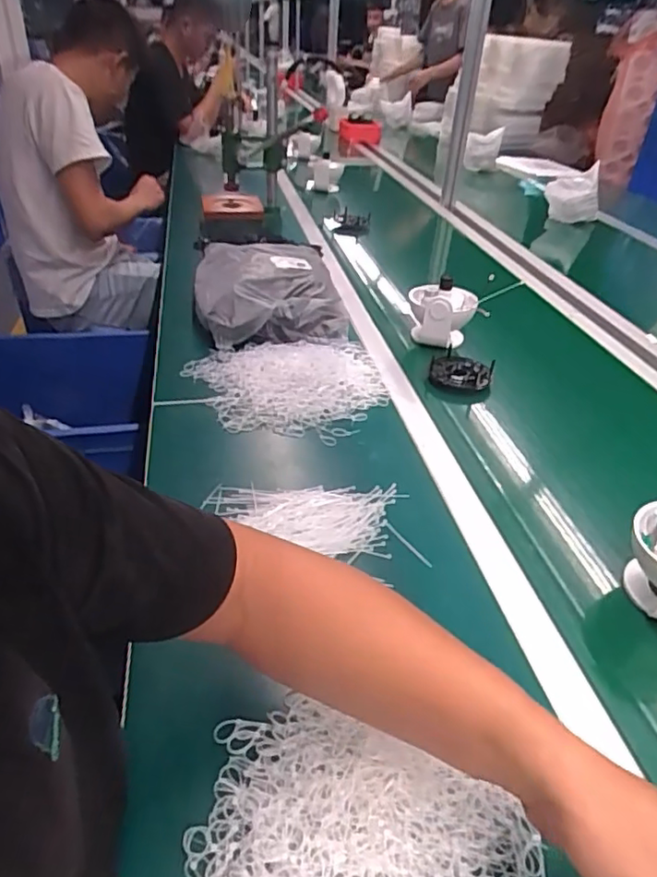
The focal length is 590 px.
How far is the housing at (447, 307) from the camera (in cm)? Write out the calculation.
Edge pixels: (444, 275), (444, 348)
Actual size ~ 13.1 cm
Size in pixels = 348 - 275 = 73 px
Depth = focal length * actual size / size in pixels = 590 * 13.1 / 73 = 105.9 cm
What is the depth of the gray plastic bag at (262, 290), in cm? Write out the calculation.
Edge pixels: (193, 297), (341, 298)
Actual size ~ 27.7 cm
Size in pixels = sqrt((341 - 193)**2 + (298 - 297)**2) = 148 px
Depth = focal length * actual size / size in pixels = 590 * 27.7 / 148 = 110.4 cm
